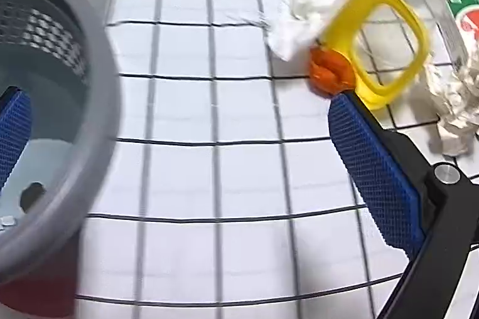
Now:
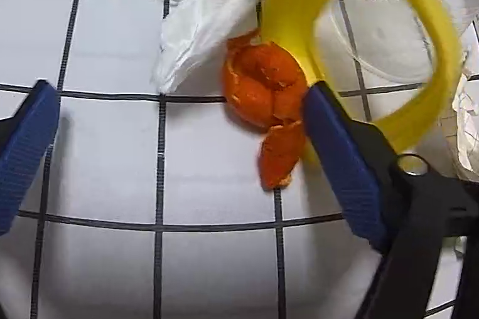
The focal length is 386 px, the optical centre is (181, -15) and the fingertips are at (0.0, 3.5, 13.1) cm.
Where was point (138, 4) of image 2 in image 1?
[248, 30]
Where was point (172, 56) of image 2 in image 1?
[278, 56]
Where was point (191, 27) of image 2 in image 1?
[286, 41]
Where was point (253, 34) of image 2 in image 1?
[322, 44]
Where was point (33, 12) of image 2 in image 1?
[185, 36]
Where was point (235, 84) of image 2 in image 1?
[316, 69]
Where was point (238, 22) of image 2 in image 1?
[315, 37]
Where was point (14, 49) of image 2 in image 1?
[178, 57]
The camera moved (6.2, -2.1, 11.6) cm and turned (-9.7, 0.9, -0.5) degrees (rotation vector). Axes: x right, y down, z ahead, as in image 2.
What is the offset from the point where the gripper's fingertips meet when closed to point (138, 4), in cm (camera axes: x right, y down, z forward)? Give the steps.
Match in image 1: (248, 30)
Lens distortion: small
With the camera's turn undone = (248, 30) rotated by (9.7, -0.9, 0.5) degrees = (241, -35)
Parallax in x = 241 - 138 = 103 px
Pixels from centre = 241 - 181 = 60 px
Depth = (focal length * move right - pixels from centre * move ahead) / parallax = (386 * 6.2 - 60 * 11.6) / 103 = (2393.2 - 696) / 103 = 1697.2 / 103 = 16.5 cm
Right of the camera = (x - centre x) * depth / focal length = (138 - 181) * 16.5 / 386 = -1.8 cm
Down from the camera = (y - centre y) * depth / focal length = (4 - (-15)) * 16.5 / 386 = 0.8 cm
From the fingertips = (right, down, depth) - fingertips = (-1.8, 0.8, 16.5) - (0.0, 3.5, 13.1) = (-1.8, -2.7, 3.4) cm
Between the fingers? no
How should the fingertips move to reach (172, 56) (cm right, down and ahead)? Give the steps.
Match in image 1: (278, 56)
Lens distortion: small
With the camera's turn undone = (278, 56) rotated by (9.7, -0.9, 0.5) degrees = (270, -9)
Parallax in x = 270 - 172 = 98 px
Pixels from centre = 270 - 181 = 89 px
Depth = (focal length * move right - pixels from centre * move ahead) / parallax = (386 * 6.2 - 89 * 11.6) / 98 = (2393.2 - 1032.4) / 98 = 1360.8 / 98 = 13.9 cm
Right of the camera = (x - centre x) * depth / focal length = (172 - 181) * 13.9 / 386 = -0.3 cm
Down from the camera = (y - centre y) * depth / focal length = (56 - (-15)) * 13.9 / 386 = 2.6 cm
From the fingertips = (right, down, depth) - fingertips = (-0.3, 2.6, 13.9) - (0.0, 3.5, 13.1) = (-0.3, -0.9, 0.8) cm
Between the fingers? maybe
